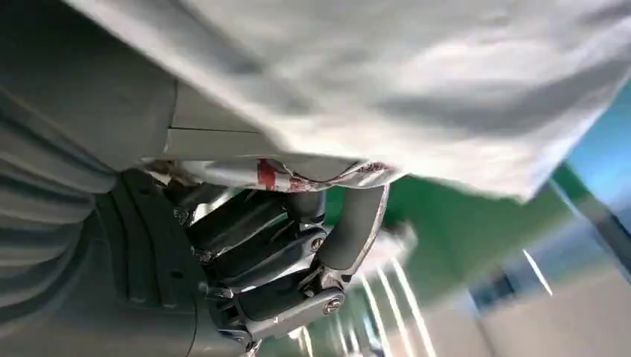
deeper object, the surface at column 550, row 291 vs the surface at column 614, row 314	The surface at column 550, row 291.
sensor-to-surface at column 600, row 268 distance	7.6 feet.
the surface at column 615, row 334 depth from viewpoint	7.0 feet.
viewer distance to the surface at column 574, row 338	7.6 feet.
the surface at column 583, row 289 depth estimate	7.8 feet.
